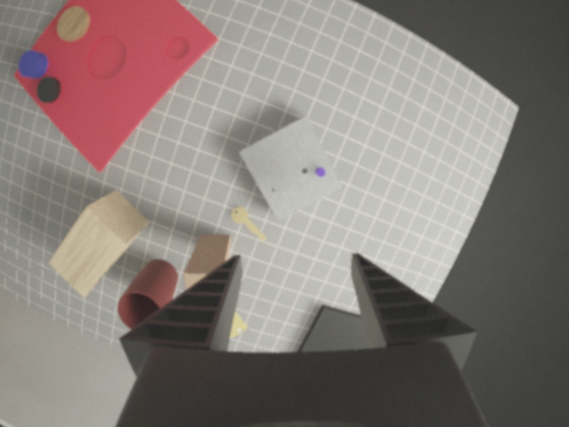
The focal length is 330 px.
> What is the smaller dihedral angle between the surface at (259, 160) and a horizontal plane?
0 degrees.
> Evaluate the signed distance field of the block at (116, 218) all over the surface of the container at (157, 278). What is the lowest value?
3 centimetres.
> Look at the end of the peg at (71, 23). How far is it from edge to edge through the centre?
4 centimetres.
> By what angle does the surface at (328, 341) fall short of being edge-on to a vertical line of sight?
90 degrees.
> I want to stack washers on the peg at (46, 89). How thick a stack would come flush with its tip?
1 centimetre.
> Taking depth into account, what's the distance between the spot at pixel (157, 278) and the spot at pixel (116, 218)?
8 centimetres.
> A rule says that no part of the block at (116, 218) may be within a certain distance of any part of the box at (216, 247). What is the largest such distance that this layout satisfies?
7 centimetres.
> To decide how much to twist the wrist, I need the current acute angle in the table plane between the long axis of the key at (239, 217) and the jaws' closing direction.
41 degrees.
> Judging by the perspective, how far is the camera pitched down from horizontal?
74 degrees.
